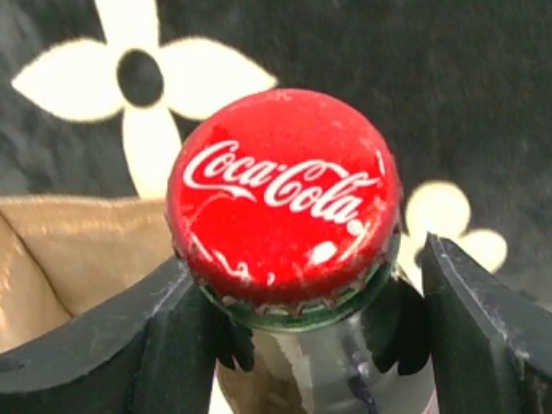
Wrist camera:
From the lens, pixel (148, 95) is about 40 cm away.
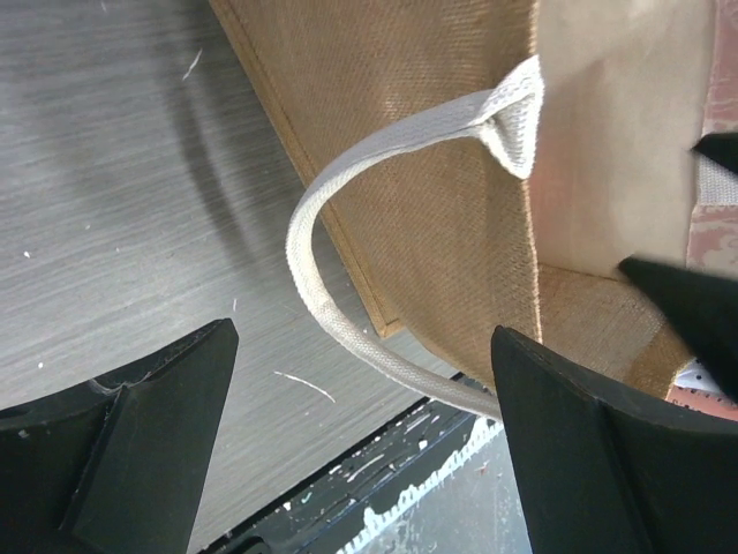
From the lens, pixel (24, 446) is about 6 cm away.
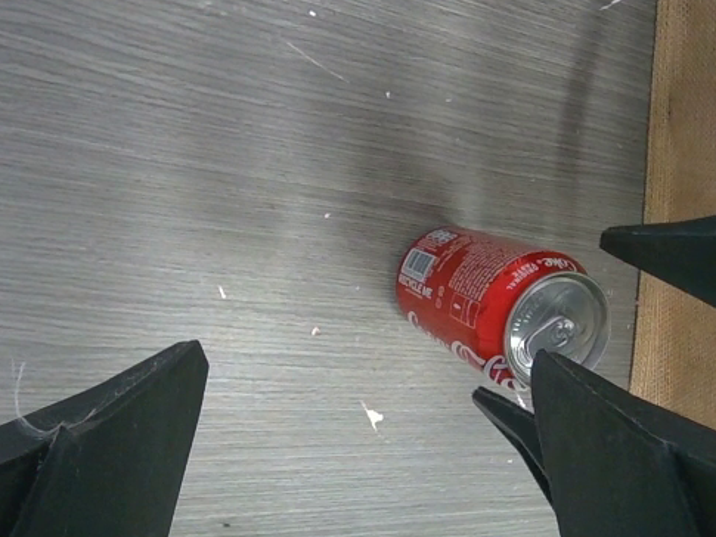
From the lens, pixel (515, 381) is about 24 cm away.
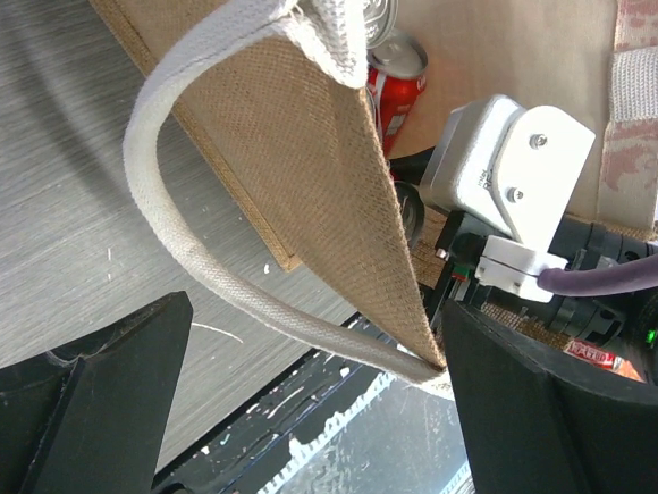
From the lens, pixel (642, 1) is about 24 cm away.
